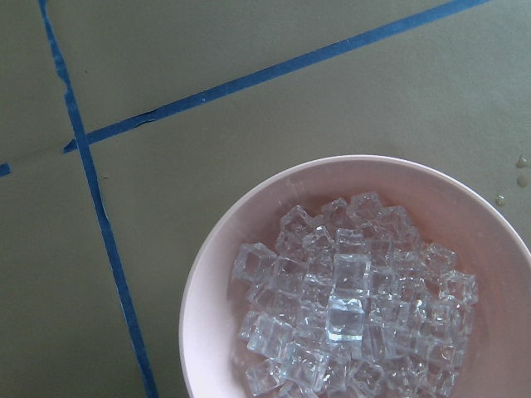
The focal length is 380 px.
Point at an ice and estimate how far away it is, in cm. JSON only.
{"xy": [264, 377], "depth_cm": 26.9}
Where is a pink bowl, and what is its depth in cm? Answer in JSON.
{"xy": [450, 215], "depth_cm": 23.4}
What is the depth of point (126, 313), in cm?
32.8
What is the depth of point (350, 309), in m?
0.255
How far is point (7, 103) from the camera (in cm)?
34.8
